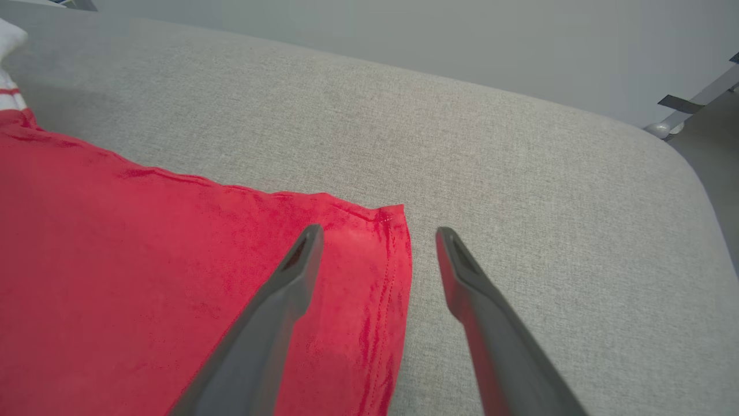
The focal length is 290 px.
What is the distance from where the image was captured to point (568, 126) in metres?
0.283

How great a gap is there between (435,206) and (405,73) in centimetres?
16.5

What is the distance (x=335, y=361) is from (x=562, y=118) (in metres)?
0.314

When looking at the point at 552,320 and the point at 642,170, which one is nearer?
the point at 552,320

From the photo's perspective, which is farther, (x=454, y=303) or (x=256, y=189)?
(x=256, y=189)

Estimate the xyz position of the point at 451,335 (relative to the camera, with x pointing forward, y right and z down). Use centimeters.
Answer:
(17.7, 5.2, 8.1)

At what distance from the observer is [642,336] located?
0.619ft

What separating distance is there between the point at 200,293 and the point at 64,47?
32.0cm

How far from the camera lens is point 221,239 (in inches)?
7.35

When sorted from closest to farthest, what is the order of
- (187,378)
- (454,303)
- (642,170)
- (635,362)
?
(454,303)
(187,378)
(635,362)
(642,170)

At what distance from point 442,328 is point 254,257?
0.422ft

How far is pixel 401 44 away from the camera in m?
0.471

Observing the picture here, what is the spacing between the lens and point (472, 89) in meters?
0.299

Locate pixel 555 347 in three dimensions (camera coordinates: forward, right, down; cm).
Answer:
(17.9, 12.1, 9.1)

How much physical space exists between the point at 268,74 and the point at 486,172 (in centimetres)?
22.4

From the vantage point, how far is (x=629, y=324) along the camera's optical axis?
0.191 meters

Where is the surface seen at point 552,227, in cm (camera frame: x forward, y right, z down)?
(21.9, 14.4, 1.6)

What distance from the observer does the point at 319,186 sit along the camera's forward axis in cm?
21.4

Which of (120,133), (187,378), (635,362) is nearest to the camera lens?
(187,378)

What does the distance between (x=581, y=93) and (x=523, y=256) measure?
1.367 ft

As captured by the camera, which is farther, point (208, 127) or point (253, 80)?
point (253, 80)

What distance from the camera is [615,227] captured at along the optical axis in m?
0.226

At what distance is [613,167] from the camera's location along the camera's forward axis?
0.260 meters
